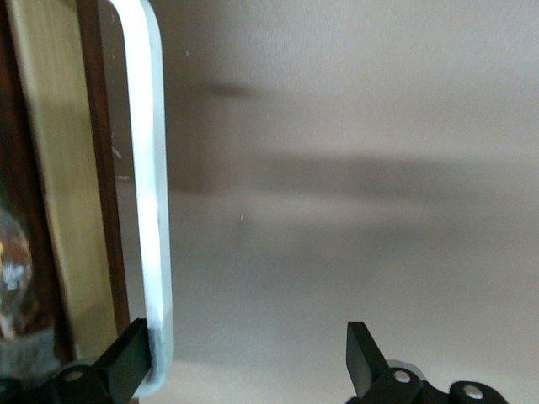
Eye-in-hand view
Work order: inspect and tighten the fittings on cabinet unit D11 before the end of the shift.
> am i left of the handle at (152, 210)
no
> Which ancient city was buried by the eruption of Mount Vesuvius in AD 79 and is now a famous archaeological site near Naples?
The city was Pompeii.
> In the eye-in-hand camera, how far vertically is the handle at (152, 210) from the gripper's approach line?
up by 6.4 cm
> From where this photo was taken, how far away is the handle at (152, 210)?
~11.8 cm
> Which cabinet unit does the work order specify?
Unit D11
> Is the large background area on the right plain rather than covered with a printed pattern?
Yes, it is plain.
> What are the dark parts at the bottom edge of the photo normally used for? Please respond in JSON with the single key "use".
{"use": "gripping and holding objects"}
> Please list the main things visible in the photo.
White curved handle, wooden strips, black gripper fingers, greyish surface
